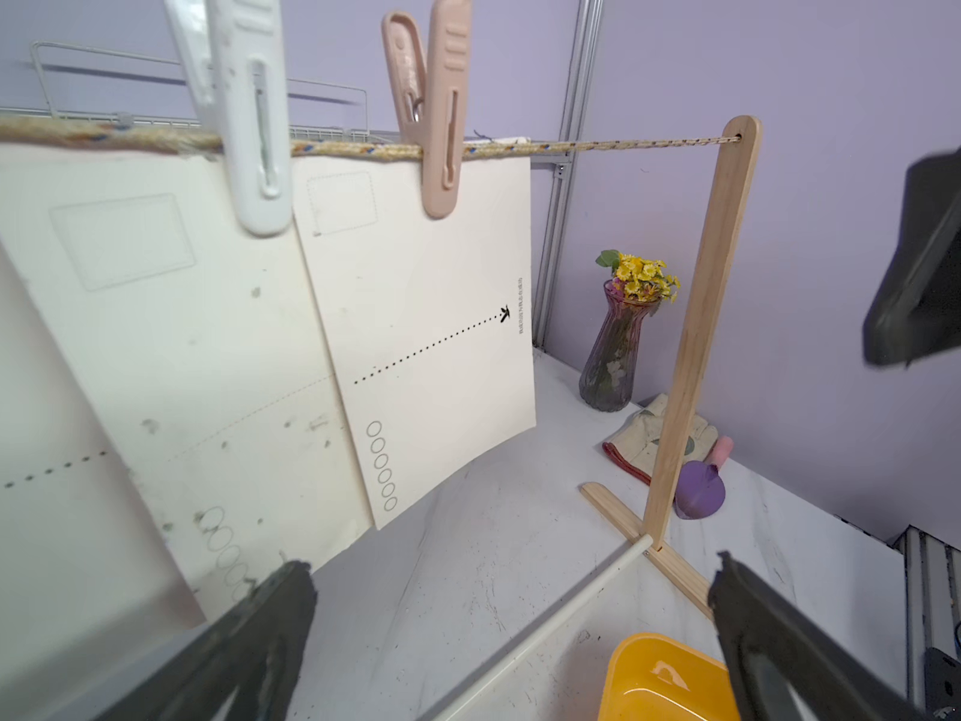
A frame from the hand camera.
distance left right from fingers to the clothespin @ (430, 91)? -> Estimate: 29mm left.
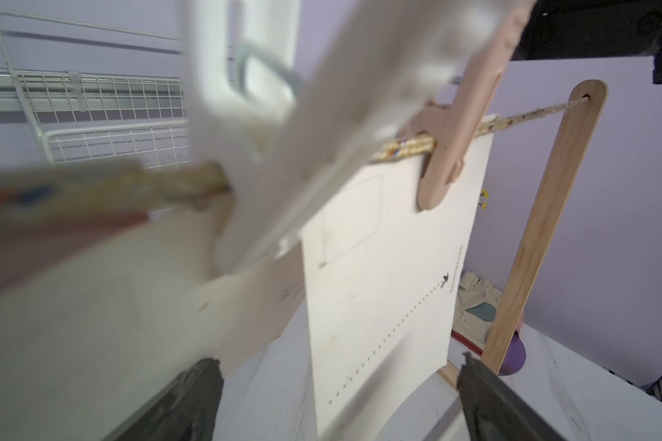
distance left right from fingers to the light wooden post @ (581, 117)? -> Estimate: 233mm right.
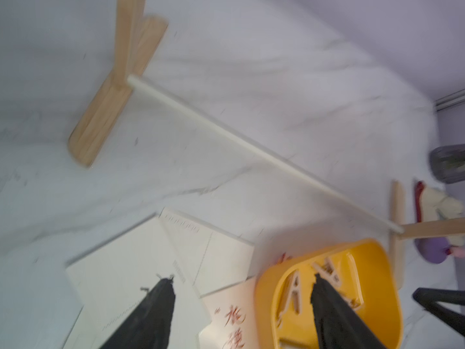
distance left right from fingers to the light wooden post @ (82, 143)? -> Estimate: 186mm left.
